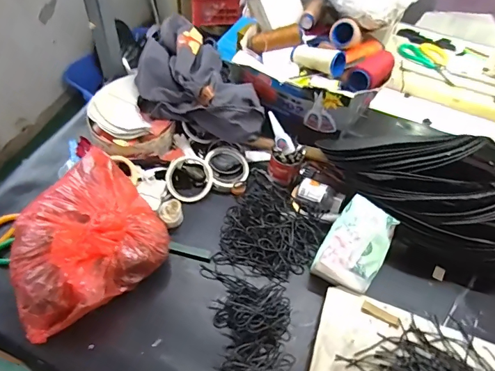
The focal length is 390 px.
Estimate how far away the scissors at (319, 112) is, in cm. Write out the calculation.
Edge pixels: (321, 92), (321, 133)
Physical size across the line of sight ≈ 7.7 cm
Apparent size = 133 - 92 = 41 px
Depth = focal length * physical size / apparent size = 390 * 7.7 / 41 = 73.2 cm
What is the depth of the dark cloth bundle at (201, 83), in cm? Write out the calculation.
Edge pixels: (147, 32), (253, 141)
Physical size across the line of sight ≈ 31.2 cm
Apparent size = sqrt((253 - 147)^2 + (141 - 32)^2) = 152 px
Depth = focal length * physical size / apparent size = 390 * 31.2 / 152 = 80.1 cm
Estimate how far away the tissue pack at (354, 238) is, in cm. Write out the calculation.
Edge pixels: (377, 206), (333, 284)
Physical size across the line of sight ≈ 15.0 cm
Apparent size = sqrt((377 - 333)^2 + (284 - 206)^2) = 90 px
Depth = focal length * physical size / apparent size = 390 * 15.0 / 90 = 65.0 cm
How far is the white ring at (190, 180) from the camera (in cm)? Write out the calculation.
Edge pixels: (164, 179), (213, 179)
Physical size across the line of sight ≈ 9.8 cm
Apparent size = 213 - 164 = 49 px
Depth = focal length * physical size / apparent size = 390 * 9.8 / 49 = 78.0 cm
